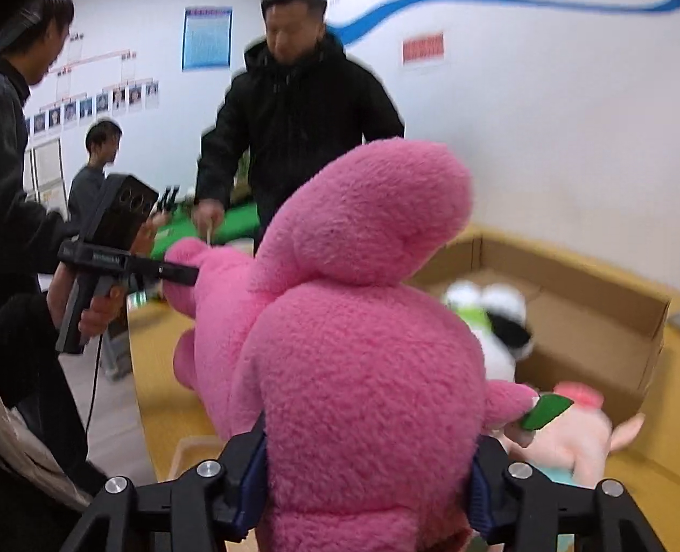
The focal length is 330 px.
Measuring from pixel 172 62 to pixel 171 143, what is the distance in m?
0.725

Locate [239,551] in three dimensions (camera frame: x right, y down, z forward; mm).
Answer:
(-90, 224, 196)

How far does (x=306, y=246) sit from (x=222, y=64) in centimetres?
300.5

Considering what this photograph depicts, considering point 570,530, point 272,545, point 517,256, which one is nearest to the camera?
point 570,530

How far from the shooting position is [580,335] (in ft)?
1.496

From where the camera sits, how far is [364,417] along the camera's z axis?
0.261ft

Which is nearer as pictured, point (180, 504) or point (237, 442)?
point (180, 504)

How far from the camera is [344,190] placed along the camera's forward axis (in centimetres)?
9.8

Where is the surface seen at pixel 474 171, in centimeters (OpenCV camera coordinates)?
(53.3, -43.4, 122.4)

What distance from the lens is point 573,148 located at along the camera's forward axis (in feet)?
2.819

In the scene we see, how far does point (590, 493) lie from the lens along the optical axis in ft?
0.186

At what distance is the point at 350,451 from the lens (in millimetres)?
78

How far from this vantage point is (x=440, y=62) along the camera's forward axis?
3.875ft

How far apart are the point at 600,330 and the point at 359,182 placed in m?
0.606

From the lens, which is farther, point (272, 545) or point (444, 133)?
point (444, 133)

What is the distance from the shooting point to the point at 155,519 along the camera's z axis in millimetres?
60

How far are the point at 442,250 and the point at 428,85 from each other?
3.384 ft

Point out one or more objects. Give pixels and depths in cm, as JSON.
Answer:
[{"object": "box", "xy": [603, 331], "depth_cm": 46.0}, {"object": "pale pink plush", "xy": [570, 437], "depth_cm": 17.2}, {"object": "black jacket", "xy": [296, 104], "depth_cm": 92.0}]
